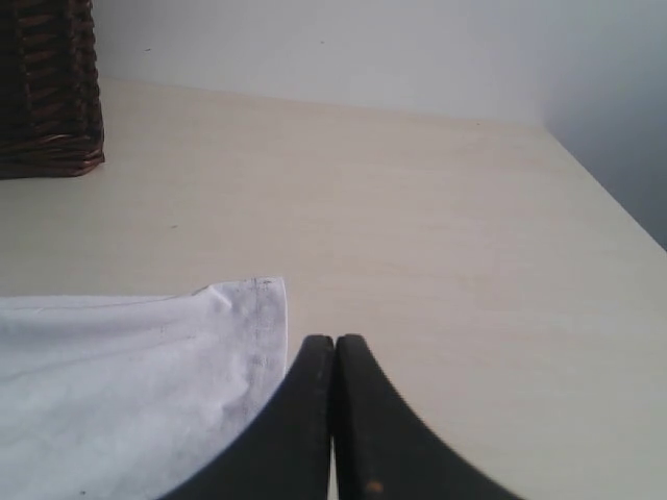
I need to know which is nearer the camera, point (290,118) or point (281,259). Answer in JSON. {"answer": "point (281,259)"}
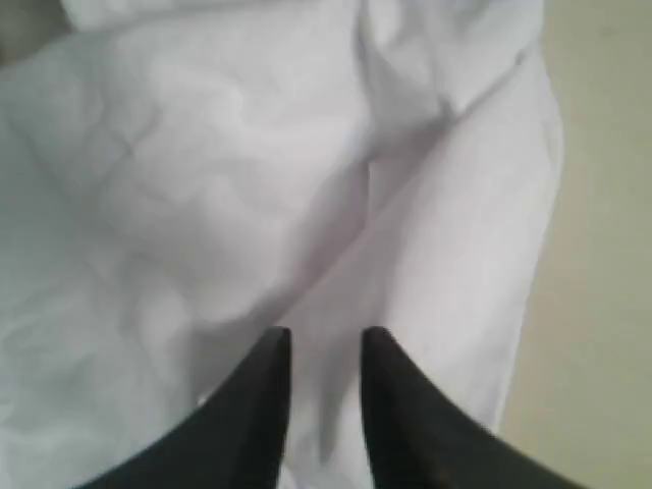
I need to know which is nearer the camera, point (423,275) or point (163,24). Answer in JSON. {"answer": "point (423,275)"}
